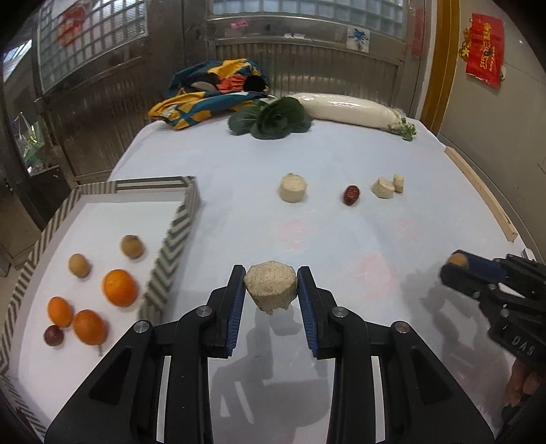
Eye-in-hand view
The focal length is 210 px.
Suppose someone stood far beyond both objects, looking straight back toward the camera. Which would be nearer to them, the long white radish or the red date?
the long white radish
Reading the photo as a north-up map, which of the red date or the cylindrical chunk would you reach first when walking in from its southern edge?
the cylindrical chunk
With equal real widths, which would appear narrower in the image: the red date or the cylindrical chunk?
the red date
